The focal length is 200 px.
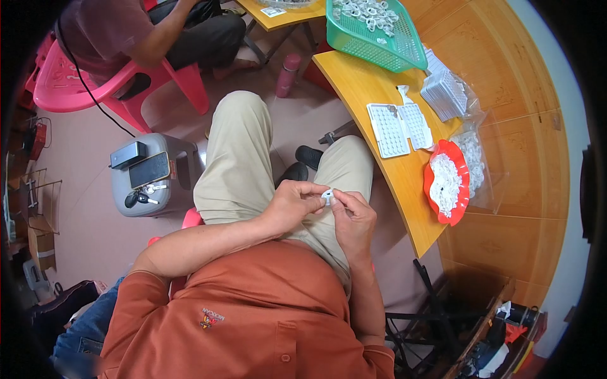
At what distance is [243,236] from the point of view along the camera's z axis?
287 millimetres

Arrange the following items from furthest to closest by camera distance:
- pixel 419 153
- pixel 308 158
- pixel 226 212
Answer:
pixel 308 158 > pixel 419 153 > pixel 226 212

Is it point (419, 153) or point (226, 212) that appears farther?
point (419, 153)

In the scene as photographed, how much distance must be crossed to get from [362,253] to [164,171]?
1.787 feet

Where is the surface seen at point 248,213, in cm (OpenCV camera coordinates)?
(-10.3, 4.2, 38.5)

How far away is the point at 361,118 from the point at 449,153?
307 mm

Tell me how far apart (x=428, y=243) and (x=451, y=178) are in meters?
0.202

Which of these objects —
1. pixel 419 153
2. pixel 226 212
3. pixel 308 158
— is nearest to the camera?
pixel 226 212

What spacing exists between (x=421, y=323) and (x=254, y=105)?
1756 mm

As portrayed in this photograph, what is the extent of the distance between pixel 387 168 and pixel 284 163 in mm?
526

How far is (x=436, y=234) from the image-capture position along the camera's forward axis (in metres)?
0.472

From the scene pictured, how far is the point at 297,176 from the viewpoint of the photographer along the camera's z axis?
850 mm

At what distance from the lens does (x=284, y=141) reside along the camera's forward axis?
87.1 centimetres

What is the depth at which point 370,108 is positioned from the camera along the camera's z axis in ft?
1.283

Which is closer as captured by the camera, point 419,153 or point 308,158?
point 419,153

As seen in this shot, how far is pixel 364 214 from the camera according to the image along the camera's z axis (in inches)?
12.08

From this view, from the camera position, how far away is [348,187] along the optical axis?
1.557 ft

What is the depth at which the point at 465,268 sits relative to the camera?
107.0 cm

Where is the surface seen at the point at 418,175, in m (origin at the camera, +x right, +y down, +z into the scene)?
(0.317, -0.046, 0.443)

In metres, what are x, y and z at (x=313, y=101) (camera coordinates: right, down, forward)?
(0.077, -0.473, 0.935)

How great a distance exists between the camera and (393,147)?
0.412 metres

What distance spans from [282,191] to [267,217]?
0.159ft
